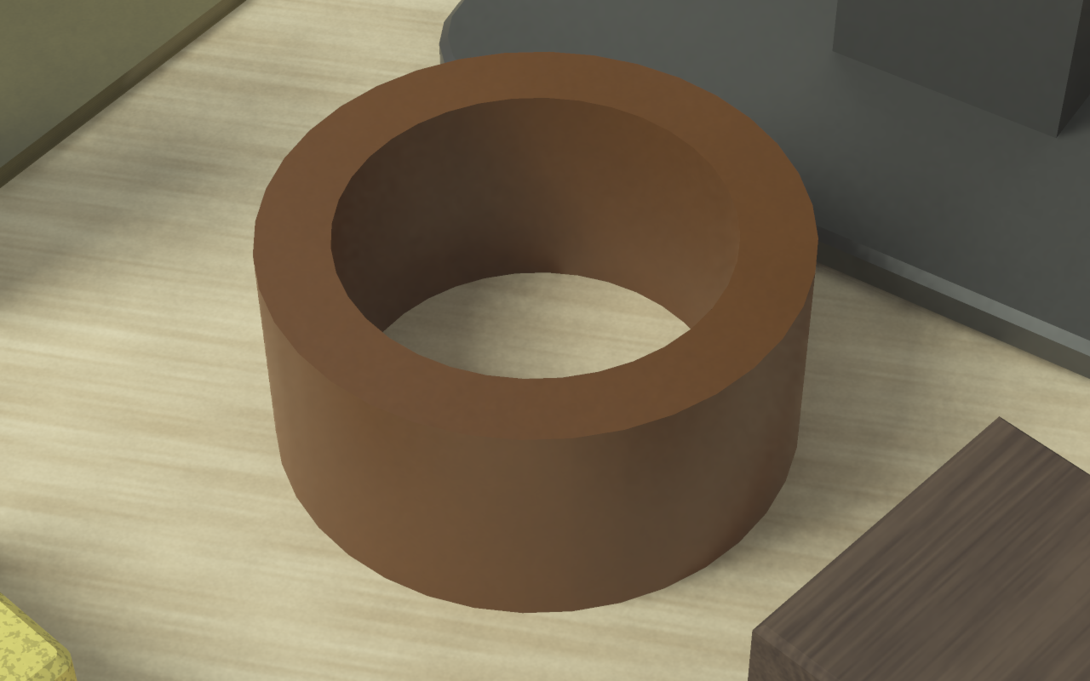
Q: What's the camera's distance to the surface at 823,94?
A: 0.526 m
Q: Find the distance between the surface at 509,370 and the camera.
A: 0.482 m
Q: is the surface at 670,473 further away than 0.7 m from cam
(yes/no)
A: no
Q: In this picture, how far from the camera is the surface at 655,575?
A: 0.439 m
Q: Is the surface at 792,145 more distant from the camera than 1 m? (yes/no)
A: no
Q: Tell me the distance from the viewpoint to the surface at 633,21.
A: 0.544 m
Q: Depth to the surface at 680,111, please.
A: 0.465 m
